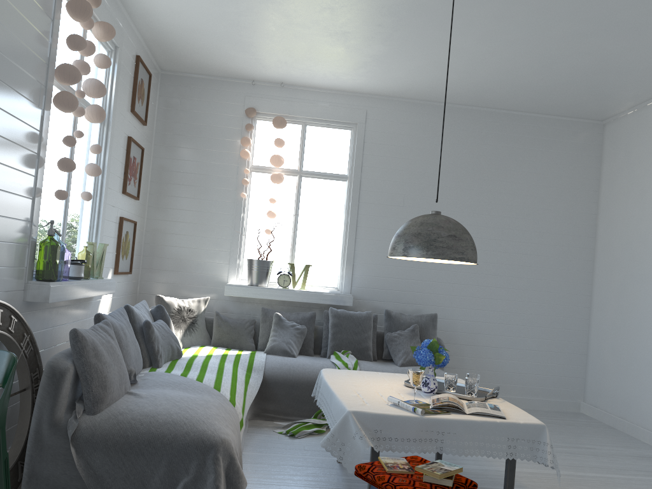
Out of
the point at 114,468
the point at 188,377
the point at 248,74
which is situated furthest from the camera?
the point at 248,74

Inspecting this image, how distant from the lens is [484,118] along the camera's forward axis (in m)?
7.06

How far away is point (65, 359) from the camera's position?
3247 mm

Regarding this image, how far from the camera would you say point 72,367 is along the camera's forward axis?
10.6ft

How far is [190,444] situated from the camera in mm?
3185

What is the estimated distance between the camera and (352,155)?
6.93m

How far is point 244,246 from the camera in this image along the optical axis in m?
6.83

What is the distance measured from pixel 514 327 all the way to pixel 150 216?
4646mm

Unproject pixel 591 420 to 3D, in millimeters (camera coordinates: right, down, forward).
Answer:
(3115, 1948, 6632)

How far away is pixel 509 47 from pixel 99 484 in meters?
4.83

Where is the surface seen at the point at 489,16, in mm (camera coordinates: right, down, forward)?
(1352, -1970, 4675)

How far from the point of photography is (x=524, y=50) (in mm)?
5268

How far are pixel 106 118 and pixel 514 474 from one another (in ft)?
14.2

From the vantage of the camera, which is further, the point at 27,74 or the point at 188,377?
the point at 188,377

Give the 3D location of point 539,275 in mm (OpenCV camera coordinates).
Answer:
(2676, 258, 7072)

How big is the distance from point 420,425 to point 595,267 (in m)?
5.01

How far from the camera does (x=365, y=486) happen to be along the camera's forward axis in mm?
3894

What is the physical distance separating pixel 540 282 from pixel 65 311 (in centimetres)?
541

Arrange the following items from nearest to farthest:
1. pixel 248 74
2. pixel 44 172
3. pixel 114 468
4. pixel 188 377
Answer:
1. pixel 114 468
2. pixel 44 172
3. pixel 188 377
4. pixel 248 74

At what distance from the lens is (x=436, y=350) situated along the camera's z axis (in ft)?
12.0

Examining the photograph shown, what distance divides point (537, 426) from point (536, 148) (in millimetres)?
4837

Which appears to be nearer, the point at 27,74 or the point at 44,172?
the point at 27,74

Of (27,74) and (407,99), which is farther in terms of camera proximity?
(407,99)
